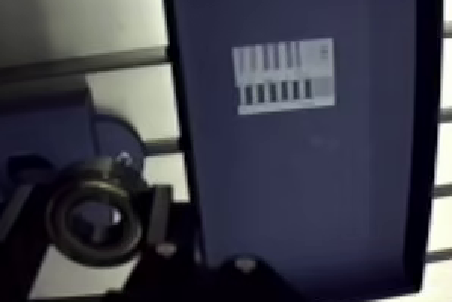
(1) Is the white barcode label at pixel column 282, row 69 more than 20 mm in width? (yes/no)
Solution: Yes.
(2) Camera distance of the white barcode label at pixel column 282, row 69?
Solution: 11.3 in.
